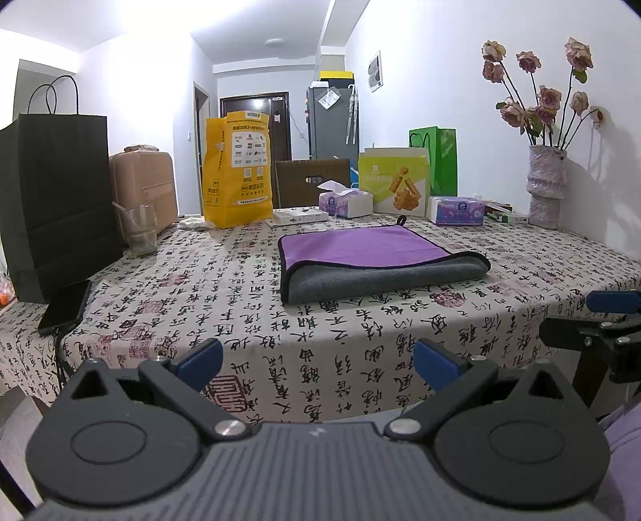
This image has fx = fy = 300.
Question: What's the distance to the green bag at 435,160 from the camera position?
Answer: About 81.6 centimetres

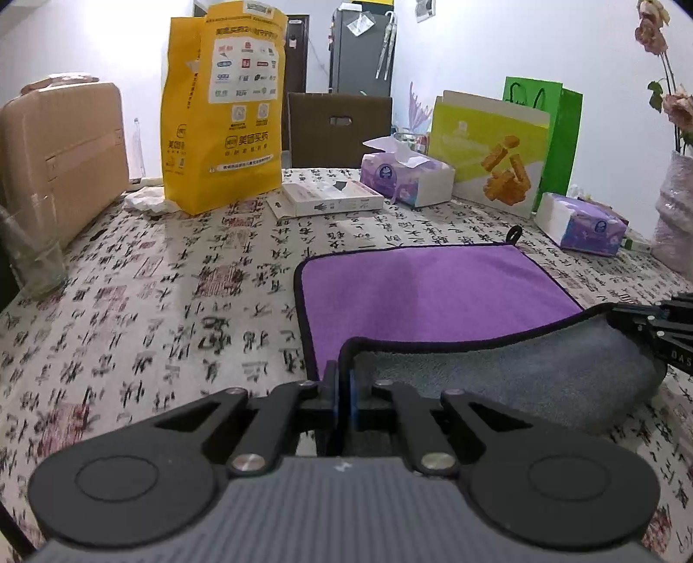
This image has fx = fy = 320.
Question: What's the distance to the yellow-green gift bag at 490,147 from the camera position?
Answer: About 48.1 centimetres

